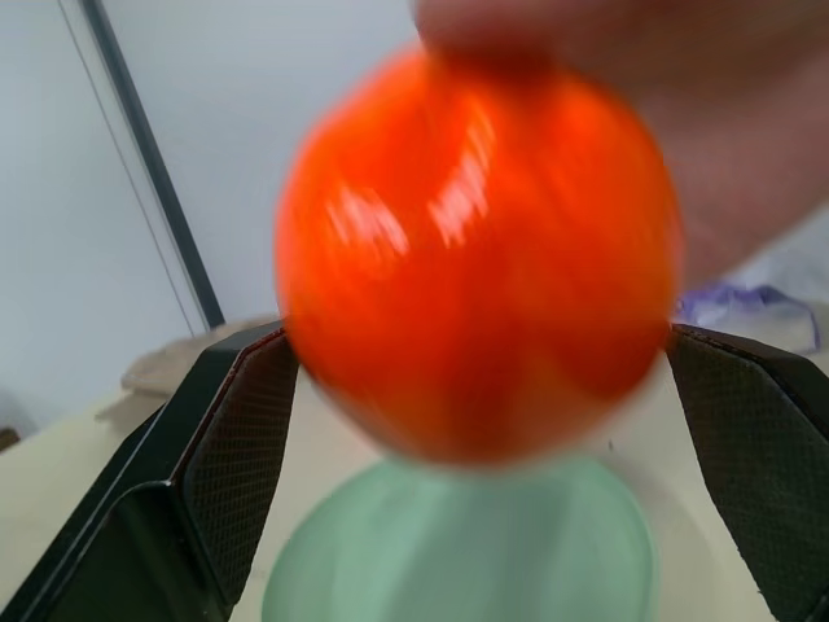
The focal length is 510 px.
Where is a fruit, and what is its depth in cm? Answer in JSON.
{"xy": [479, 220], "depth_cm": 6.8}
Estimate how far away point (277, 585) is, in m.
0.289
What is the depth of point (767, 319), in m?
0.412
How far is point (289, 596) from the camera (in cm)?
27.9
